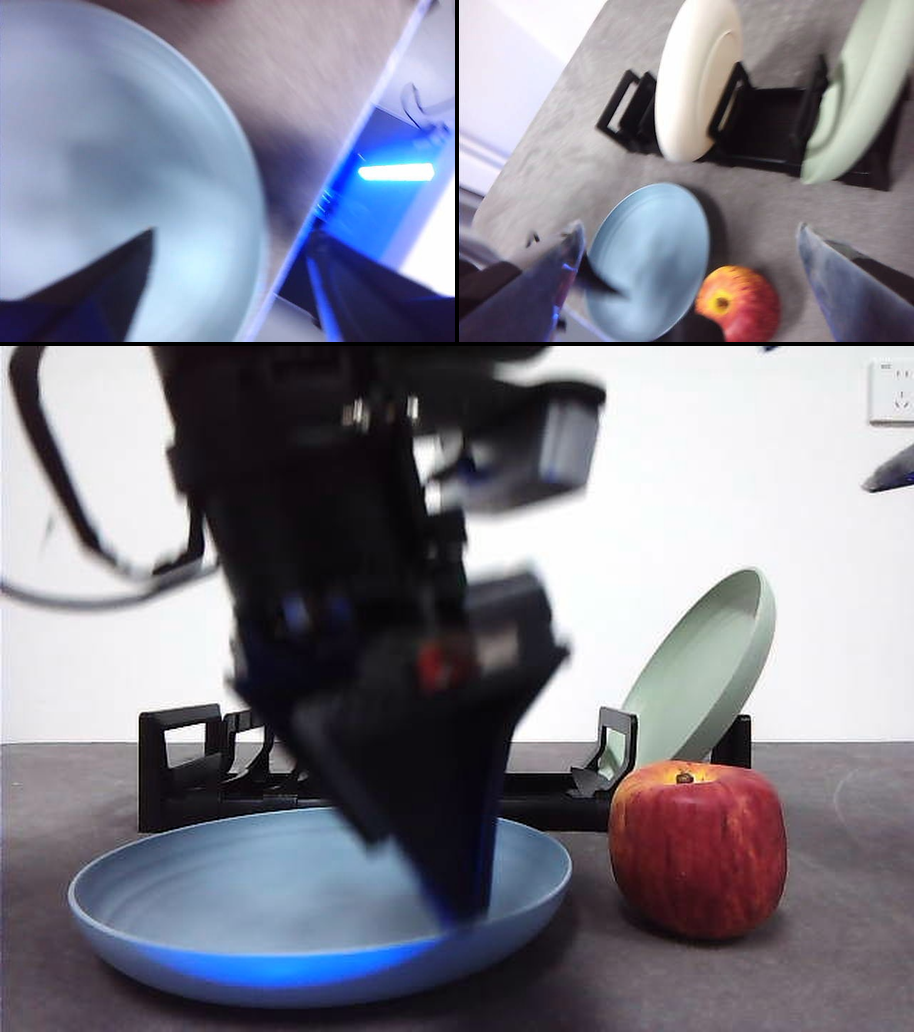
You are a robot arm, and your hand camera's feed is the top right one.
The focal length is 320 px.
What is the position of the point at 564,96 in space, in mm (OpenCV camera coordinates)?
(-321, -185, 811)

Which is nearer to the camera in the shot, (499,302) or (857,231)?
(499,302)

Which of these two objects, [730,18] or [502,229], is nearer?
[730,18]

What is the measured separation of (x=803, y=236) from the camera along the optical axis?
0.420 feet

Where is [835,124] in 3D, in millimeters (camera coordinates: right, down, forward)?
(147, -47, 329)

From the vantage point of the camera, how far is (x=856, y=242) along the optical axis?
0.299 meters

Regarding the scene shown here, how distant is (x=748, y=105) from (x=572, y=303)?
0.374 meters

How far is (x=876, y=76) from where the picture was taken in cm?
18.9

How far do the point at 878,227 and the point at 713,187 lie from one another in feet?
0.631

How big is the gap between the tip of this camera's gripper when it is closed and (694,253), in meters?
0.260

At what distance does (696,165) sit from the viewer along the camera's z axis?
45.7cm

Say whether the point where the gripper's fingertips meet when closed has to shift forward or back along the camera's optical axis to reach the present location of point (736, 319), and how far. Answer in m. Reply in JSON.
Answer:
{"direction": "forward", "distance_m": 0.132}

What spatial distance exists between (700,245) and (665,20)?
52.8 cm

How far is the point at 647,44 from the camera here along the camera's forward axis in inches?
27.54

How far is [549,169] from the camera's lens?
2.226 feet

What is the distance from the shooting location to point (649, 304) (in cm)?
39.0

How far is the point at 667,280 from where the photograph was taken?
392mm

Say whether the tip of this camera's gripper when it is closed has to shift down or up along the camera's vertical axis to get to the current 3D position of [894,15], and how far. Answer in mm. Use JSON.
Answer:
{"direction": "up", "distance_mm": 113}

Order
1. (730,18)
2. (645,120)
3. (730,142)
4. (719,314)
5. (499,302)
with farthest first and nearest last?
(645,120)
(730,142)
(730,18)
(719,314)
(499,302)

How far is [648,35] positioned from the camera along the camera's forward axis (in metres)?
0.715

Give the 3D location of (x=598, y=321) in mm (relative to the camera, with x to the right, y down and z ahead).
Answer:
(-115, 186, 396)

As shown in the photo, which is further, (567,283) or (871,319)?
(567,283)

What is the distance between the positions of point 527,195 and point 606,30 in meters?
0.477

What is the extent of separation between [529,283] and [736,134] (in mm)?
357

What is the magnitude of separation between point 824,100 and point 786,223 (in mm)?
147

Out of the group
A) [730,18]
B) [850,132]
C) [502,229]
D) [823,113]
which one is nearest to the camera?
[850,132]

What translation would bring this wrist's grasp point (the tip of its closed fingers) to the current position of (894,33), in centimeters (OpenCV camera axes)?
(11.5, -10.3, 4.9)
